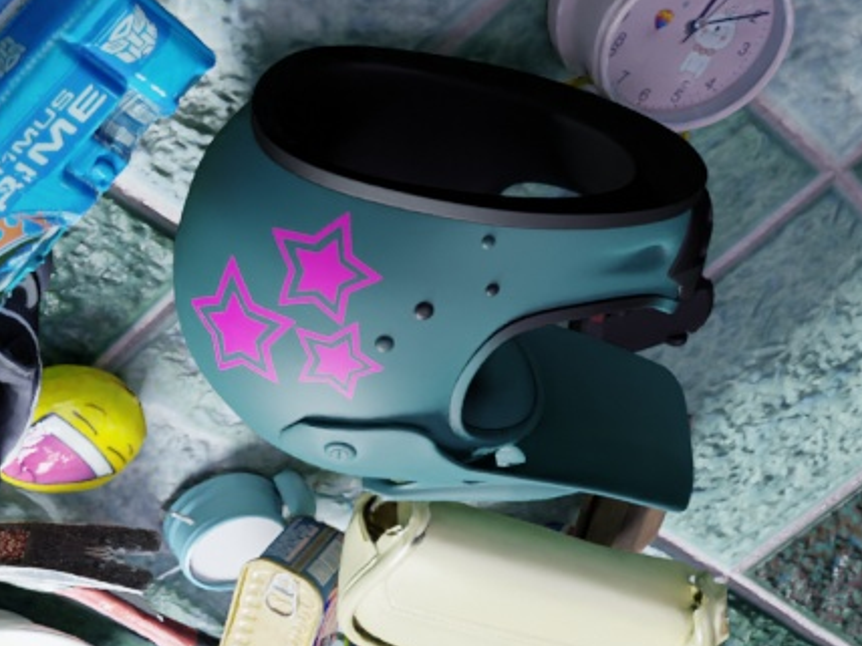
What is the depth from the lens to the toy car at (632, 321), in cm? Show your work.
Opposite edges: (576, 331), (711, 281)
Actual span across the line of sight ≈ 8.3 cm
Span in the image = √((711 − 576)² + (331 − 281)²) = 144 px
Focal length ≈ 1850 px
Depth = focal length × actual span / span in the image = 1850 × 8.3 / 144 = 106.6 cm
